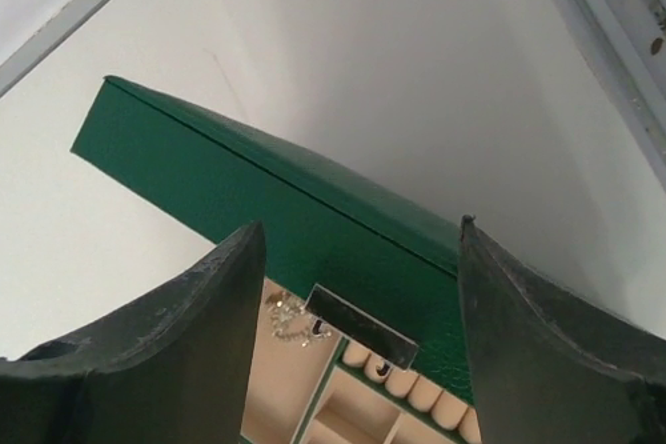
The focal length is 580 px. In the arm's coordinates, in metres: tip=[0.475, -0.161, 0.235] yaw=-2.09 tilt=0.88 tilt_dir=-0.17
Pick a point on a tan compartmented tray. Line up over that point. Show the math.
Tan compartmented tray: pixel (331, 435)
Spot straight below the gripper: (367, 231)
Offset right in the image ≈ -0.092 m
Offset up in the image ≈ -0.168 m
Image right, in the arm's axes = (cos(yaw), sin(yaw)) = (cos(-2.09), sin(-2.09)) = (-0.496, -0.868)
Image up, in the arm's axes = (-sin(yaw), cos(yaw)) = (0.868, -0.496)
Move = offset right × image right + offset up × image up = -0.092 × (-0.496, -0.868) + (-0.168) × (0.868, -0.496) = (-0.100, 0.163) m
New position = tip + move = (0.475, -0.161) + (-0.100, 0.163) = (0.375, 0.002) m
Length of the move = √((-0.100)² + 0.163²) = 0.191 m
Lined up before moving (within 0.02 m)? 0.191 ≥ 0.02, so no
